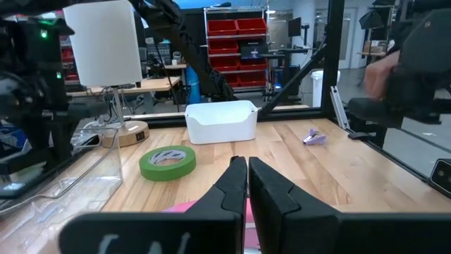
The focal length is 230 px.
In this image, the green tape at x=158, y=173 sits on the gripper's left.
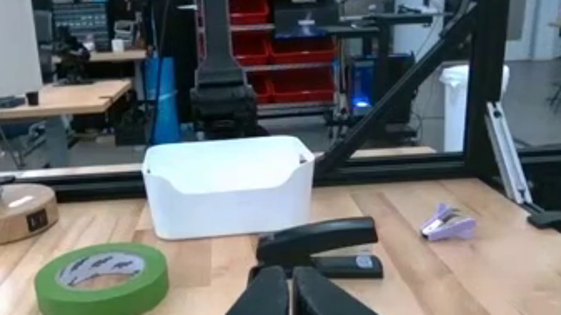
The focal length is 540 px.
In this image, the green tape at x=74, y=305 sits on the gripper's left.
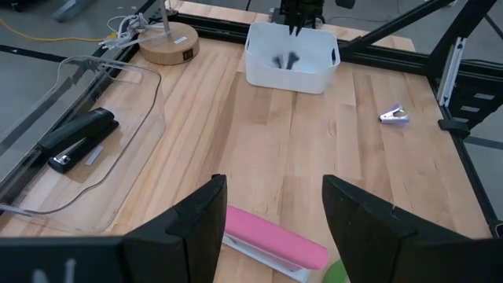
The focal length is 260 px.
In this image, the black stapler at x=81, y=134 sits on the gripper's left.
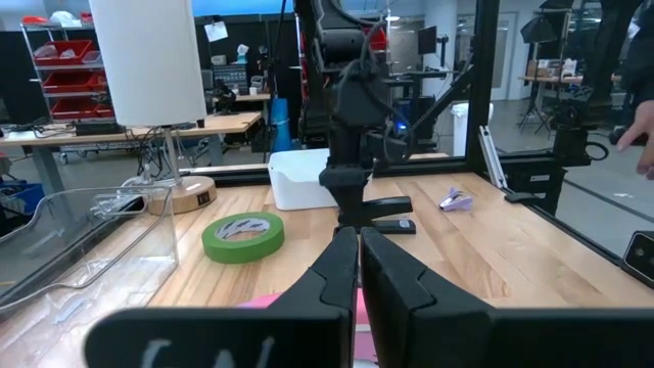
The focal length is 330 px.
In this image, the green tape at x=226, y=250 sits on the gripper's left.
